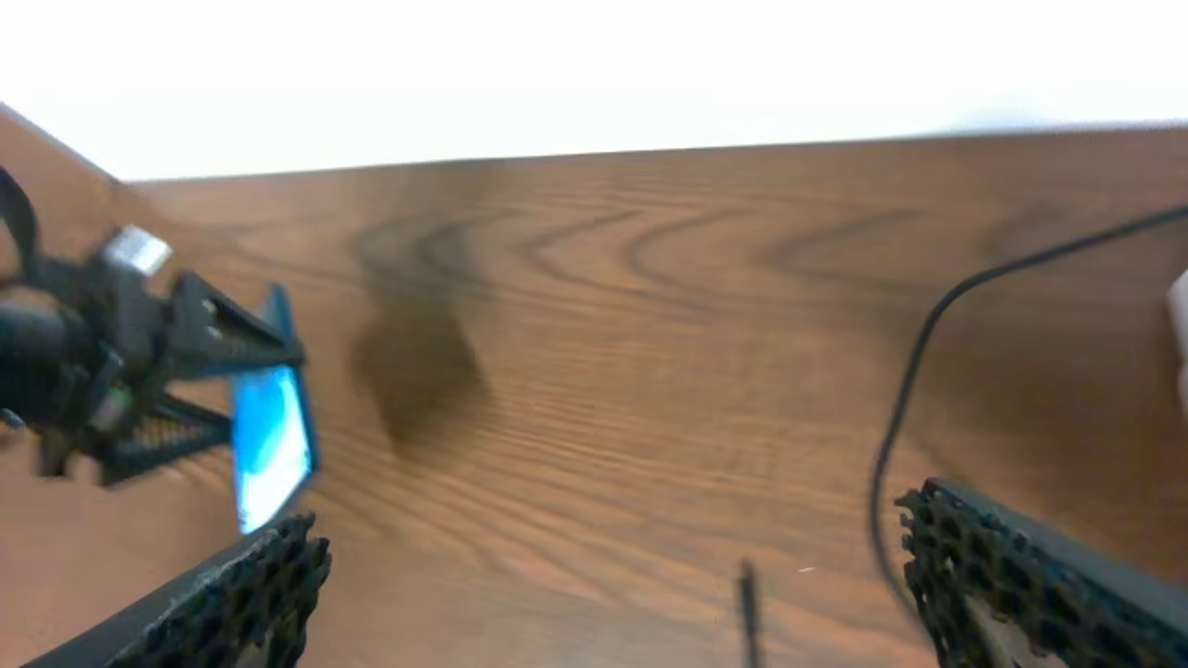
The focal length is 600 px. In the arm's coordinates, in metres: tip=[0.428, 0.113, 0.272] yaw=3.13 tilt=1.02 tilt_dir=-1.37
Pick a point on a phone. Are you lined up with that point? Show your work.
Phone: at (273, 436)
Where the gripper would land if lowered vertically: (763, 657)
Offset right in the image: about -0.253 m
Offset up in the image: about 0.112 m
Image right, in the arm's axes = (cos(yaw), sin(yaw)) = (cos(3.13), sin(3.13)) = (-1.000, 0.012)
Image up, in the arm's axes = (-sin(yaw), cos(yaw)) = (-0.012, -1.000)
Move = offset right * image right + offset up * image up = -0.253 * (-1.000, 0.012) + 0.112 * (-0.012, -1.000) = (0.252, -0.115) m
New position = tip + move = (0.428, 0.113) + (0.252, -0.115) = (0.680, -0.002) m
Distance to move = sqrt(0.252^2 + (-0.115)^2) = 0.277 m
Lined up (within 0.02 m)? 0.277 >= 0.02, so no
